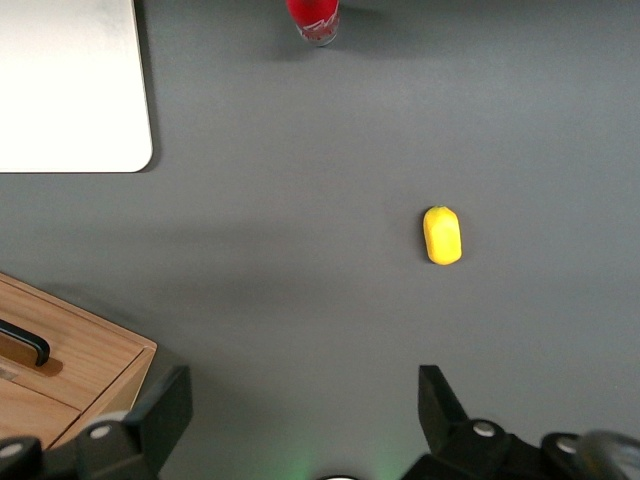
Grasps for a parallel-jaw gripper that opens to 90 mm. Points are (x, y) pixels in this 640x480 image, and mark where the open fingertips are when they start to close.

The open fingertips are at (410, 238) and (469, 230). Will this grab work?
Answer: Yes

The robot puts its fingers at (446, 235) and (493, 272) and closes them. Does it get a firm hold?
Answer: No

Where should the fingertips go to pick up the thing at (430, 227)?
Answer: [[416, 237], [462, 229]]

